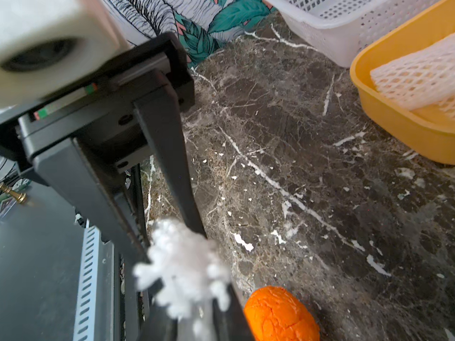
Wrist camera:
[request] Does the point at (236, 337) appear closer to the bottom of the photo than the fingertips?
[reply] Yes.
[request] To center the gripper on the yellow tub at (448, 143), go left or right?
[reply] Right.
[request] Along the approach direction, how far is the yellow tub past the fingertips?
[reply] 136 millimeters.
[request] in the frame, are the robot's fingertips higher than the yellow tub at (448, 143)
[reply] No.
